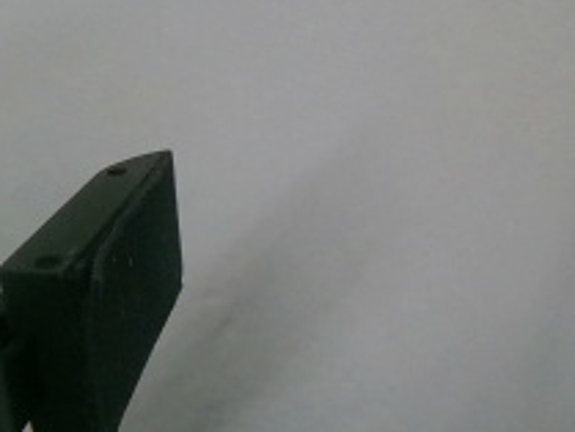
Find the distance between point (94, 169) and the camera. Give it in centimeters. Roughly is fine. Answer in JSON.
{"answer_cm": 15}
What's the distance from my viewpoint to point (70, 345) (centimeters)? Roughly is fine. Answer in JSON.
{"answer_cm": 7}
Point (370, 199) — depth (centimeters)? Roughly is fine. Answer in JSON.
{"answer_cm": 17}
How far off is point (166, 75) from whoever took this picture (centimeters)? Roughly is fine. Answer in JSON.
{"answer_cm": 17}
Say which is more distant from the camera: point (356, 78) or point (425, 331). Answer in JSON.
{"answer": "point (356, 78)"}
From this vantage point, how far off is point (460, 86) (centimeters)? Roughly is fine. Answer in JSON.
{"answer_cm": 19}
